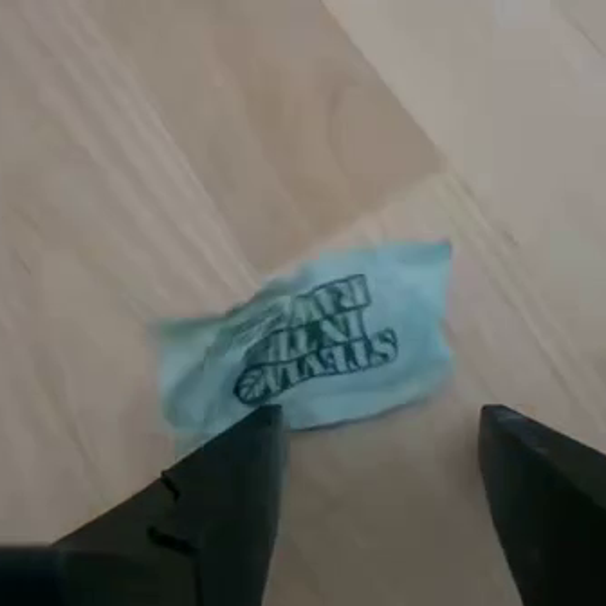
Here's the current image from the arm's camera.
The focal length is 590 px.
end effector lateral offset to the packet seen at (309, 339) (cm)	left: 1.3
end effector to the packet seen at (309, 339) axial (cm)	1.2
